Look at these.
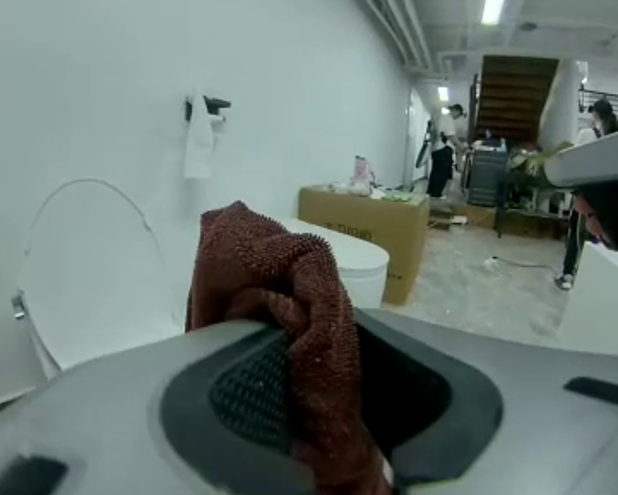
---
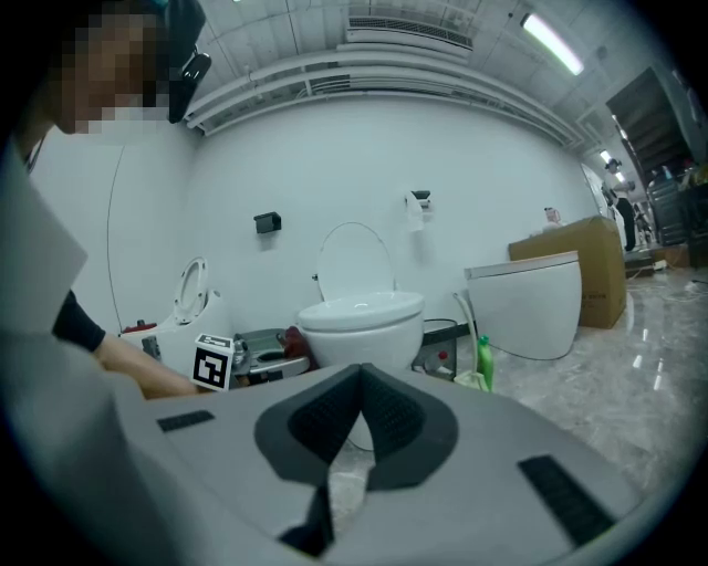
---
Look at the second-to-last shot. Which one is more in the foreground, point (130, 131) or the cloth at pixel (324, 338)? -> cloth at pixel (324, 338)
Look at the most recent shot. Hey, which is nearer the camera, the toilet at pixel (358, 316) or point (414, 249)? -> toilet at pixel (358, 316)
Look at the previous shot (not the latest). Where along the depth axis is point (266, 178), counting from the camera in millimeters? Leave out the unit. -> 1477
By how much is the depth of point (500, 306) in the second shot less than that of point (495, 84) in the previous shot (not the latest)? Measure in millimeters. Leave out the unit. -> 2550
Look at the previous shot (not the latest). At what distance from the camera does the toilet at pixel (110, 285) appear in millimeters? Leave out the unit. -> 573
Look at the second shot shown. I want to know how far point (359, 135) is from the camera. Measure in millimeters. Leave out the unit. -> 1220
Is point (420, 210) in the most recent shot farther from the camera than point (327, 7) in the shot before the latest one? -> no
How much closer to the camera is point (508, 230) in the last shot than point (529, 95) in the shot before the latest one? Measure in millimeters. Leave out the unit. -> 1901
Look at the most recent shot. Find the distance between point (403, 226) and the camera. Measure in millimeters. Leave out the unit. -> 1177
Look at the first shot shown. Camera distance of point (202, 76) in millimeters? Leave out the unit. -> 915
